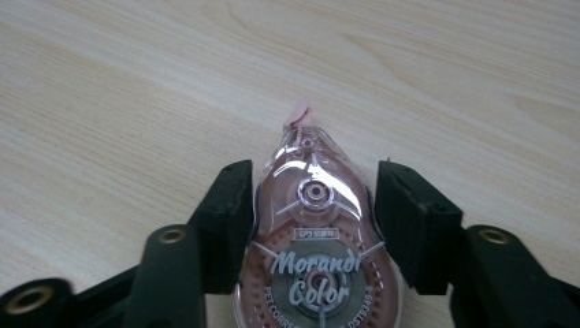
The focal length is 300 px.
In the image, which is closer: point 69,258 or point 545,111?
point 69,258

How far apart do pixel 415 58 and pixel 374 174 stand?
7.0 centimetres

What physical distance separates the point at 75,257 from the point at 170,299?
0.077 m

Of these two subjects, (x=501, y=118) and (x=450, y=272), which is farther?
(x=501, y=118)

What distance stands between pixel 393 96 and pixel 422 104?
0.013 m

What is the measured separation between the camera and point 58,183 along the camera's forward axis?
0.114 meters

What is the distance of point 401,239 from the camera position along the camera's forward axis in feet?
0.249

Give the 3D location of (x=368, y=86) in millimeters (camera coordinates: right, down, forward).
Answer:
(37, -36, 139)

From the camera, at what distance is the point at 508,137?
0.420ft

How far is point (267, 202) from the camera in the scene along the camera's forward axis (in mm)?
85

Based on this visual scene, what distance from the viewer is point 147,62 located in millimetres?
143

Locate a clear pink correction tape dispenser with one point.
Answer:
(315, 237)

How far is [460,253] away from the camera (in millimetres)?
66

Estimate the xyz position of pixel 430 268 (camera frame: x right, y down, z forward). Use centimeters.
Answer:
(3.3, 2.5, 7.0)

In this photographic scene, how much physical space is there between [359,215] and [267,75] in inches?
3.37

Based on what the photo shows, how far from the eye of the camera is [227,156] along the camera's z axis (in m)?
0.121

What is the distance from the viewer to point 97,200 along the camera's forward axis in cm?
11.2

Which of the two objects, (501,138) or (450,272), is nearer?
(450,272)
